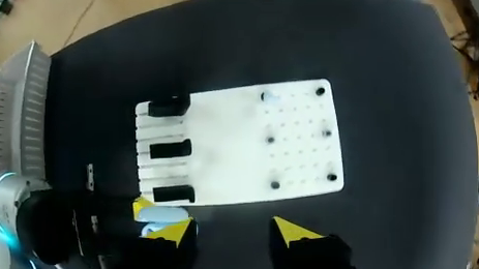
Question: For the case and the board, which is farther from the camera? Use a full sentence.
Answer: Of the pair the case and the board, the one farther out is the board.

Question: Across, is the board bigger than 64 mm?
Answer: yes

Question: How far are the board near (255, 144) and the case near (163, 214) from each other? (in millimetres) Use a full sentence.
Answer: Going straight from the board to the case covers 160 mm.

